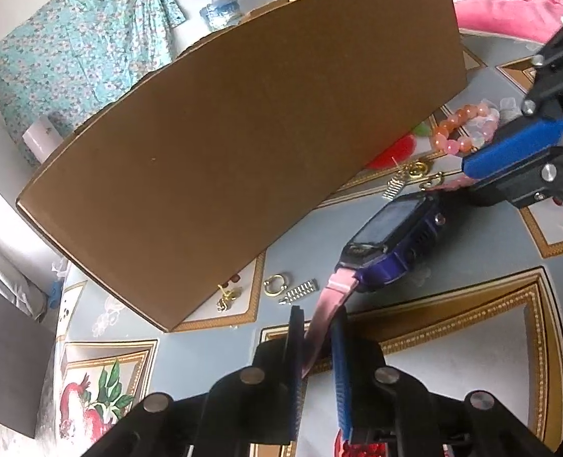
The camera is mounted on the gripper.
Q1. What is the distance between the camera and the large cardboard box at x=237, y=131? It may not be in the frame, in which case answer "missing".
A1. 5.3 inches

Q2. Relative to the camera, is the patterned table at x=463, y=356 farther off than the point at x=203, y=349? It may not be in the frame, in which case answer "missing".
A2. no

Q3. How much depth separates the point at x=372, y=264 from the small metal spring at x=300, y=292? It may not be in the frame, in which case answer "missing".
A3. 1.4 inches

